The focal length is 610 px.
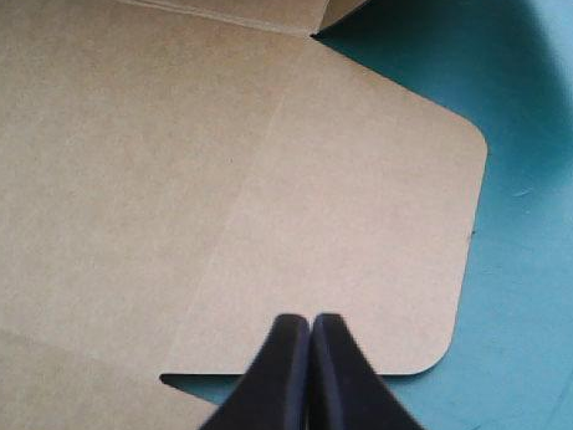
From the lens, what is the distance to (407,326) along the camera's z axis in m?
0.224

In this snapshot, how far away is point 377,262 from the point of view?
9.33 inches

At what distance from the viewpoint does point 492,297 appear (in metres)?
0.230

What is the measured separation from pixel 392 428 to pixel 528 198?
192 millimetres

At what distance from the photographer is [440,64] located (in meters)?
0.288

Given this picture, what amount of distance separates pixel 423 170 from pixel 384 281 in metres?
0.053

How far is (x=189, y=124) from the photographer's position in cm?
27.3

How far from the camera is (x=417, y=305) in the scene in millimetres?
228

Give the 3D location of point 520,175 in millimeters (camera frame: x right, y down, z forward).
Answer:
(98, -16, 255)

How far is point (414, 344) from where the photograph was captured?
0.724 feet

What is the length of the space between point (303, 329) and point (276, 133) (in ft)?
0.554

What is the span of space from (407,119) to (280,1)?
9.5 centimetres

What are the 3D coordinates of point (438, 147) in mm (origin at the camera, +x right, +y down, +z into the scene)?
(65, -29, 261)

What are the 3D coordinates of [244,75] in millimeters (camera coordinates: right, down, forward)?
(-20, -66, 287)

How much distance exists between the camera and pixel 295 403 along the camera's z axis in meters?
0.087

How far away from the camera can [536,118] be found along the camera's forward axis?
0.269m

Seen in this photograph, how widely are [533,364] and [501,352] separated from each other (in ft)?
0.037

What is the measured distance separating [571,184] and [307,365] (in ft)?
0.636
